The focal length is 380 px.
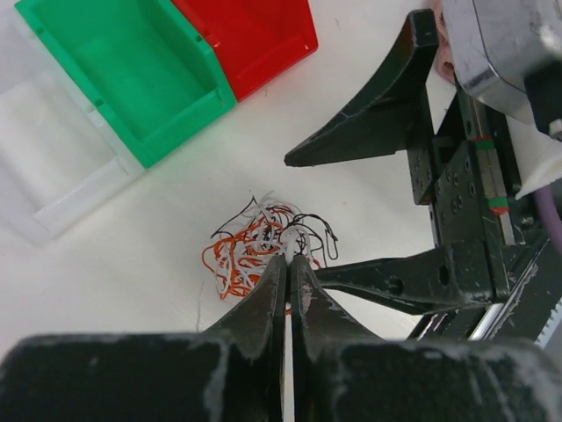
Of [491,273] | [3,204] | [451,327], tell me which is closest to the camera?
[491,273]

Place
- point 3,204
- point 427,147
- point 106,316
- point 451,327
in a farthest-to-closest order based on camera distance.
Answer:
point 451,327 → point 106,316 → point 3,204 → point 427,147

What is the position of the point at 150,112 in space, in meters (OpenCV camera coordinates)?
(-0.146, -0.110, 0.429)

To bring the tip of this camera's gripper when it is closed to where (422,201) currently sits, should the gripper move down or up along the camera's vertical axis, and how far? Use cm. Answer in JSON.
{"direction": "up", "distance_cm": 2.4}

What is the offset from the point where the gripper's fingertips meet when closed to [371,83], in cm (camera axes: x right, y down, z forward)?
(4.4, -8.5, 4.7)

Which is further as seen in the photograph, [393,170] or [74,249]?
[393,170]

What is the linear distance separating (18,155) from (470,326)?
0.53 meters

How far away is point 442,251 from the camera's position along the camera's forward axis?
0.455 feet

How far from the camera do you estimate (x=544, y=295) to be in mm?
440

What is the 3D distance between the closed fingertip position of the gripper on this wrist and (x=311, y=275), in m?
0.03

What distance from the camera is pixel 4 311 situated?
0.38m

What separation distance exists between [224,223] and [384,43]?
12.15 inches

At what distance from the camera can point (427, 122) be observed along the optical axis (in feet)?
0.65

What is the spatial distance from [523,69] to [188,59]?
38.9cm

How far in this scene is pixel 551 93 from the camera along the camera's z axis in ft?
0.29

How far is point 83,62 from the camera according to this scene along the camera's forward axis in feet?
1.41

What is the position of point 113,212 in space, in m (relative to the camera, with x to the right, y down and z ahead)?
(-0.176, 0.001, 0.406)

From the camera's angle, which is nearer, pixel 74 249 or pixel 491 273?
pixel 491 273

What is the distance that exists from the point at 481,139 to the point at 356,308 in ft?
1.01

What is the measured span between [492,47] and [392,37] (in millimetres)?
444

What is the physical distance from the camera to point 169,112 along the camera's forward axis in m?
0.43

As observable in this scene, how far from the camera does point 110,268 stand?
39.5 cm

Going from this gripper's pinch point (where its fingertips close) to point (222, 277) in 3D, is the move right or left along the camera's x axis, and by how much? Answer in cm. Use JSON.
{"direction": "left", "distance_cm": 6.4}

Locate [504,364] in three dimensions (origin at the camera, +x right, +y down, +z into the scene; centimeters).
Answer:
(1.9, 1.3, 3.1)

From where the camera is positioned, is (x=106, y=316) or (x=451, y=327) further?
(x=451, y=327)

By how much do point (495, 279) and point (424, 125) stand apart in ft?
0.33

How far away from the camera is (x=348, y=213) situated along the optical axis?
1.426 ft
